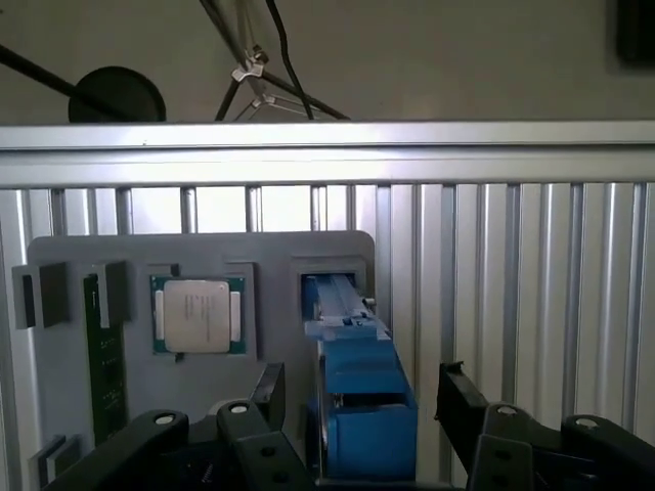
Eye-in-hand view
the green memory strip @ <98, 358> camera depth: 0.226 metres
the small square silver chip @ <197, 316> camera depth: 0.232 metres
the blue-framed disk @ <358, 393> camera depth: 0.112 metres
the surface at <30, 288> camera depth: 0.220 metres
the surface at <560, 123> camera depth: 0.258 metres
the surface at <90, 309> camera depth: 0.220 metres
